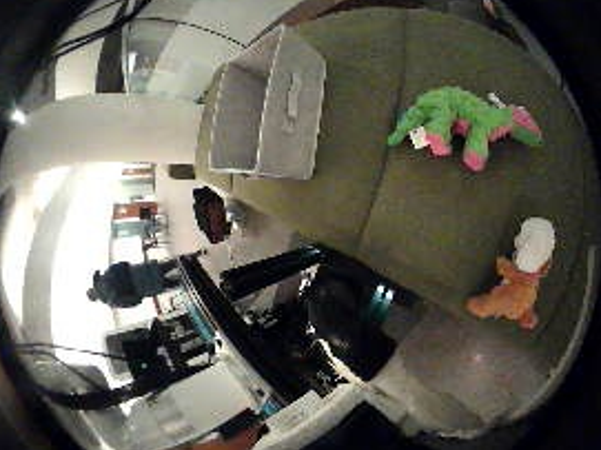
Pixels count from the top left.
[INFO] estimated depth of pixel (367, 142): 32.2 centimeters.
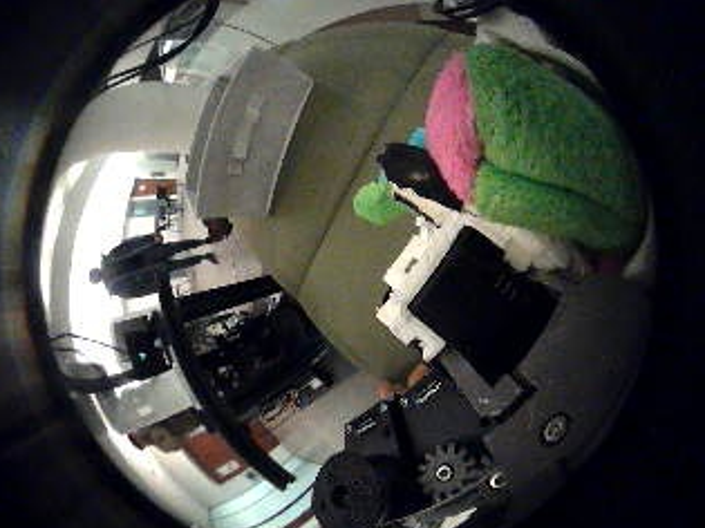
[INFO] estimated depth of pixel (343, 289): 30.3 centimeters.
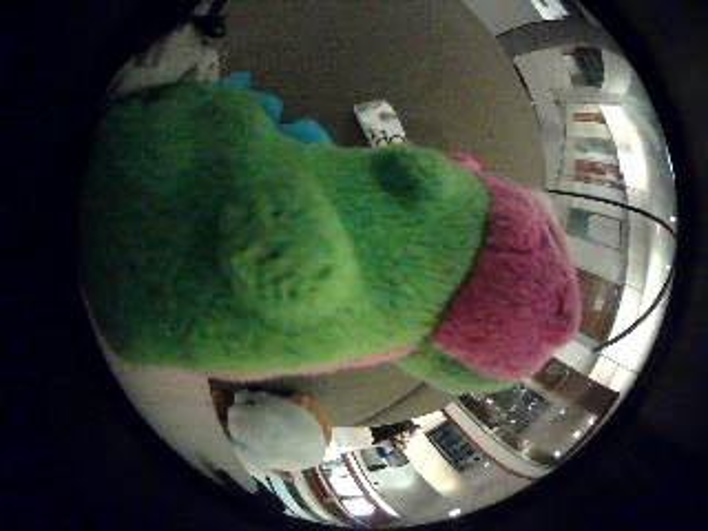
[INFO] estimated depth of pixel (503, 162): 15.4 centimeters.
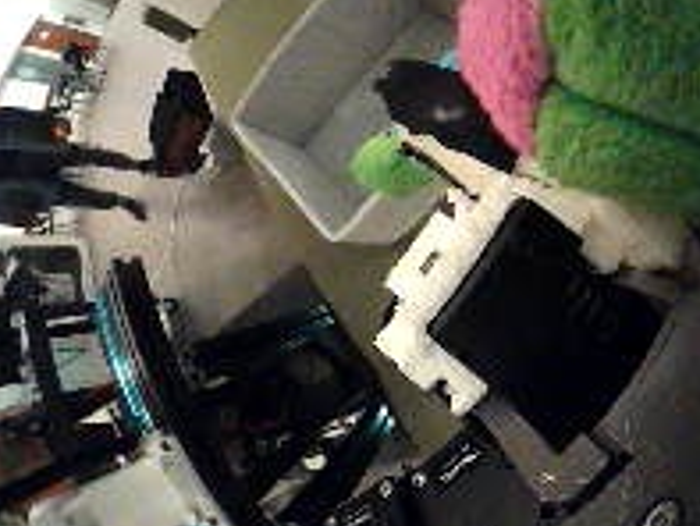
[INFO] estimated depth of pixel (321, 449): 60.8 centimeters.
